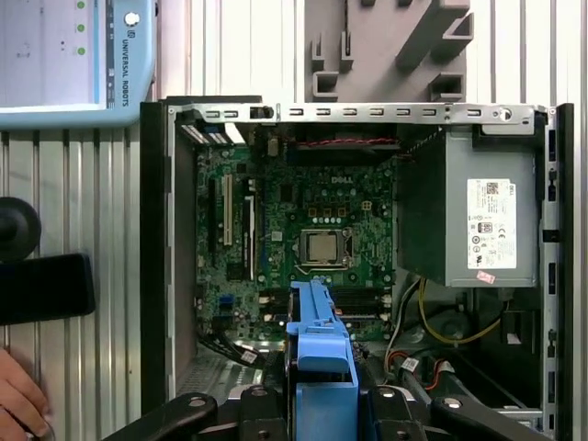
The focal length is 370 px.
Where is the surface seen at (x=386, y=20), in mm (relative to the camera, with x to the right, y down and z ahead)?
(119, -260, 459)

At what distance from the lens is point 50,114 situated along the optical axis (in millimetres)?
435

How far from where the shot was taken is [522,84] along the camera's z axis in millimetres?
469

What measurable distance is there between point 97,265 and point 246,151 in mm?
244

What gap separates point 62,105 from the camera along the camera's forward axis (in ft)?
1.436

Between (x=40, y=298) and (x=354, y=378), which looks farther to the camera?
(x=40, y=298)

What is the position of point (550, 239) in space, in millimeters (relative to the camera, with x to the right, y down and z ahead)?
(217, 12, 303)

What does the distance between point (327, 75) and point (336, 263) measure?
223mm

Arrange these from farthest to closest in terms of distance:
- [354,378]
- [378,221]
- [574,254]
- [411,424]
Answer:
[378,221], [574,254], [354,378], [411,424]

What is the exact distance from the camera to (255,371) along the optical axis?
1.340ft

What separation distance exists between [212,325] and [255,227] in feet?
0.440

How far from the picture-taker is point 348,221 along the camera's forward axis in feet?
1.483

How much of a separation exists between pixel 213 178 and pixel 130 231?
0.440 ft

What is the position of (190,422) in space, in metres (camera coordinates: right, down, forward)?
(-0.028, 0.054, 0.099)

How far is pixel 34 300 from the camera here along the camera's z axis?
1.504ft

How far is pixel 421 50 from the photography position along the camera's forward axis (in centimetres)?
41.9

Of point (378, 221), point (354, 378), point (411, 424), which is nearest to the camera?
point (411, 424)

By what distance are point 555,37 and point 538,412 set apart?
457 millimetres

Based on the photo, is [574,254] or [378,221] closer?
[574,254]

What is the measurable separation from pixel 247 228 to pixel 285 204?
0.084 meters

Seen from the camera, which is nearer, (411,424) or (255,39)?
(411,424)

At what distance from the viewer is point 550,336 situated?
0.992 feet

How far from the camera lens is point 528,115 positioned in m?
0.299
